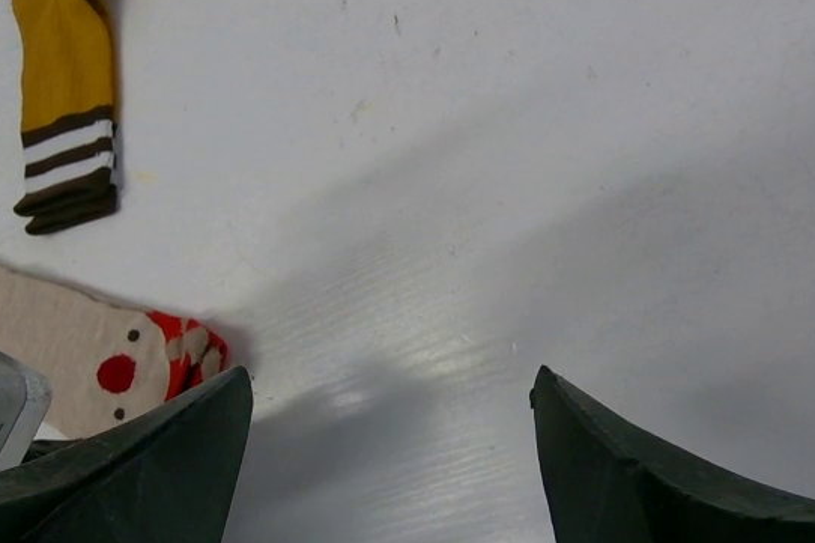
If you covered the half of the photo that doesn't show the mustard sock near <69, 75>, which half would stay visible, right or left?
left
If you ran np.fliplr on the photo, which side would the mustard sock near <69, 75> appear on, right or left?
right
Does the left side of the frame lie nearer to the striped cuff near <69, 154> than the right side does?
yes
